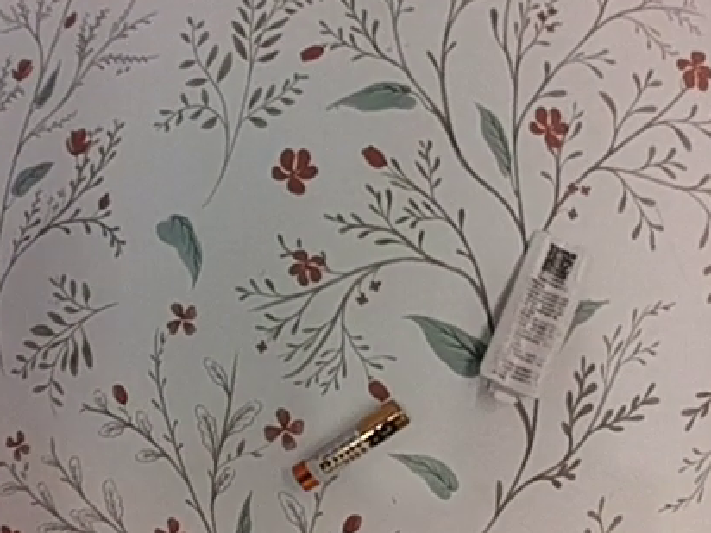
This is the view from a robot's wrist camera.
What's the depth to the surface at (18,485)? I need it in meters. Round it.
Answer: 0.21 meters.
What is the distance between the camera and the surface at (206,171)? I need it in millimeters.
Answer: 214 millimeters.
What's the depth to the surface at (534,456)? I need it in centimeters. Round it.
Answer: 19 centimeters.
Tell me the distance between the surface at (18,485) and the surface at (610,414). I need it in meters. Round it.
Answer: 0.23 meters.
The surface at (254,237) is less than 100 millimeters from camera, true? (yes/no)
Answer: No.
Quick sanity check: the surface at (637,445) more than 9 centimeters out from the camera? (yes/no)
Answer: Yes.
